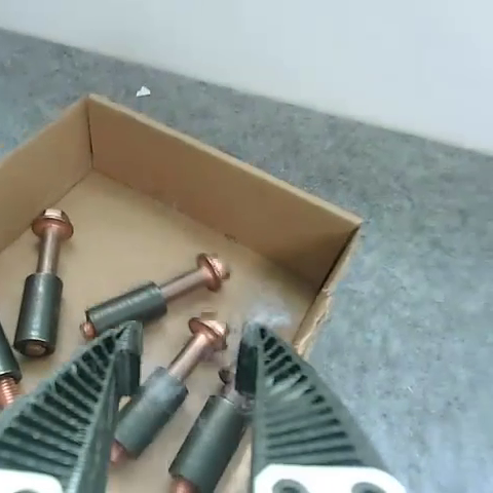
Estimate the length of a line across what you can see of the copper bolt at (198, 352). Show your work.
Actual size ~ 2.6 cm
Endpoints: (189, 374), (214, 320)
Apparent size = sqrt((214 - 189)**2 + (374 - 320)**2) = 60 px
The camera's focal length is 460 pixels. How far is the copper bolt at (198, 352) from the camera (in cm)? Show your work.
Distance from the camera = focal length * actual size / apparent size = 460 * 2.6 / 60 = 19.9 cm
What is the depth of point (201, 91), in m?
0.337
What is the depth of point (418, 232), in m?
0.272
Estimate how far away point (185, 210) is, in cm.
26.5
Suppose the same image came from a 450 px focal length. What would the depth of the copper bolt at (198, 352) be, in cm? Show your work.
Distance from the camera = focal length * actual size / apparent size = 450 * 2.6 / 60 = 19.5 cm
